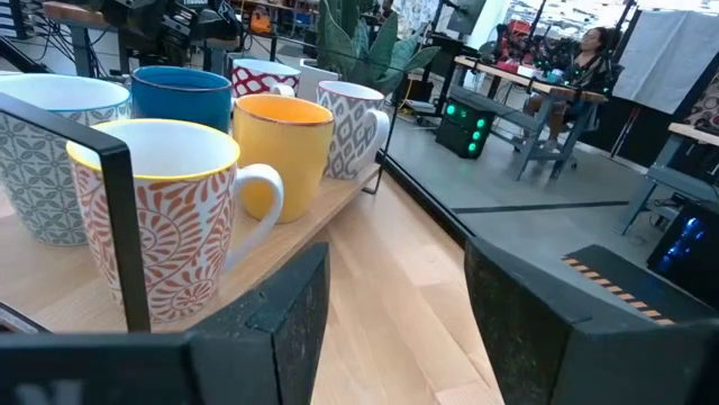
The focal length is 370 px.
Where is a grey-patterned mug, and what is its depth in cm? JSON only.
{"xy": [353, 101], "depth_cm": 39.9}
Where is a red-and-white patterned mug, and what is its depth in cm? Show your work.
Location: (261, 77)
Opposite edges: (233, 77), (299, 77)
Apparent size = 299 − 233 = 66 px
Physical size ≈ 7.7 cm
Depth = focal length × physical size ÷ apparent size = 370 × 7.7 ÷ 66 = 43.2 cm
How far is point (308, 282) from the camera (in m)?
0.080
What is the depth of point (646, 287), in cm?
193.4
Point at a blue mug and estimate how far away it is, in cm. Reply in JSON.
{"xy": [178, 93], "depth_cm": 31.0}
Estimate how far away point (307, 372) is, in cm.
8.3
